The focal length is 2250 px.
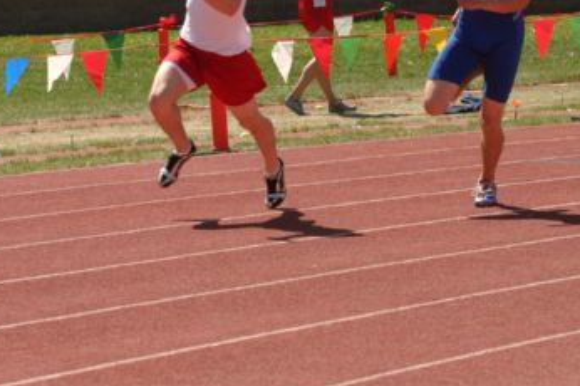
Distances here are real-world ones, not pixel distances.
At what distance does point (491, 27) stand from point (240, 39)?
1452 millimetres

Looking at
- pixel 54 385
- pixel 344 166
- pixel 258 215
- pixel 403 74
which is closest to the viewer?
pixel 54 385

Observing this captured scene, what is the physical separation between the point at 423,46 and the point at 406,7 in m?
3.62

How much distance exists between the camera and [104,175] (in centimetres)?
1582

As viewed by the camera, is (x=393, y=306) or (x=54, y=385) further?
(x=393, y=306)

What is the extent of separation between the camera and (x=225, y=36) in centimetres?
1284

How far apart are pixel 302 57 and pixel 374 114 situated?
5637mm

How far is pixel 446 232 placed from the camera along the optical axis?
490 inches

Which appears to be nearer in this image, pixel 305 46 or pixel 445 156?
pixel 445 156

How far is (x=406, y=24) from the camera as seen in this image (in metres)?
29.6

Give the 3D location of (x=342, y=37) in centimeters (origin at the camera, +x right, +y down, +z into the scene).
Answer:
(53, -156, 2274)

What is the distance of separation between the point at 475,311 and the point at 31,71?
15.8 m

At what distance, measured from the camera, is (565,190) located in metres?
14.3

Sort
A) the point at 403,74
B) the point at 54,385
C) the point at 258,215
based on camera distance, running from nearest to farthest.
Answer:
1. the point at 54,385
2. the point at 258,215
3. the point at 403,74

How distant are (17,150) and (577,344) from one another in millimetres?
10132

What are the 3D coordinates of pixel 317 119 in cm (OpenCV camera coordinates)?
(25, -67, 2075)

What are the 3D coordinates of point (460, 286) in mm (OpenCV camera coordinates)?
(802, 439, 10690)

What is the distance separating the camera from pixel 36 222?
13.4 m

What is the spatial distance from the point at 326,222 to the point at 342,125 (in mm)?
7169

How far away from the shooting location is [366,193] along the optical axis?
1436 centimetres

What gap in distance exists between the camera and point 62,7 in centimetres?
2845

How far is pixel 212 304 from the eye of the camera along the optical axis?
10.3 metres

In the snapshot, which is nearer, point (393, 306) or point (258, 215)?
point (393, 306)
